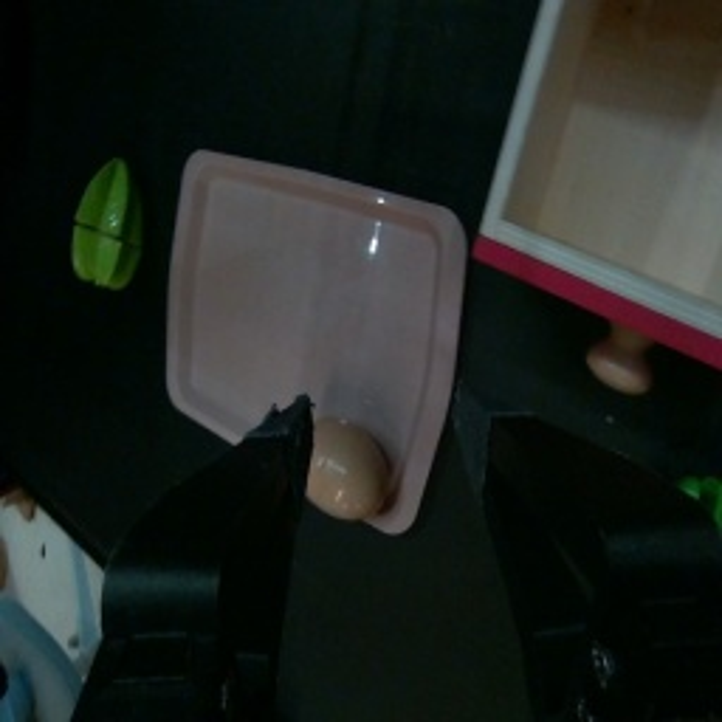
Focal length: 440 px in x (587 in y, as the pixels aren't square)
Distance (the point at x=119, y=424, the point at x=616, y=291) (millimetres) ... 412
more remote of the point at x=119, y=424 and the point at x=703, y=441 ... point at x=119, y=424
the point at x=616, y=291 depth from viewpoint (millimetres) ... 121
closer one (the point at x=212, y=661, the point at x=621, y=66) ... point at x=212, y=661
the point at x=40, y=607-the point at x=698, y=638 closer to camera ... point at x=698, y=638
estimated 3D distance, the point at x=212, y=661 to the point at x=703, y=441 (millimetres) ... 217
